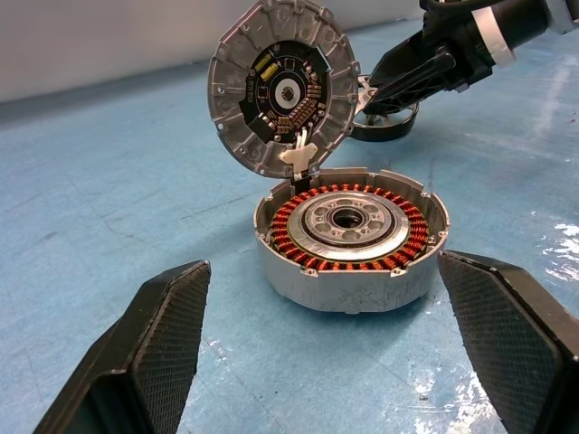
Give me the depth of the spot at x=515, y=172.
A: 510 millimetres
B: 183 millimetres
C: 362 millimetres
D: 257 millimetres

D: 257 millimetres

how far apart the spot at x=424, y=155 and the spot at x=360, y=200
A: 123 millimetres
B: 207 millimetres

A: 123 millimetres

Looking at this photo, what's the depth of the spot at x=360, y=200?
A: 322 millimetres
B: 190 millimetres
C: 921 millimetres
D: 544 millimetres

B: 190 millimetres

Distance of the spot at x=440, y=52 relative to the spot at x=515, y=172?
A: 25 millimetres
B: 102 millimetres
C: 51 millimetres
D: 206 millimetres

B: 102 millimetres

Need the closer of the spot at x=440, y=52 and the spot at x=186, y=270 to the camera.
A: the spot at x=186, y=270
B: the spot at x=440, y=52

A: the spot at x=186, y=270

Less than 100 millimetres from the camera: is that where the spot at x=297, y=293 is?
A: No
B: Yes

A: No

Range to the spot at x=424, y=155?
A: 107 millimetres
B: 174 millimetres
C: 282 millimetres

C: 282 millimetres

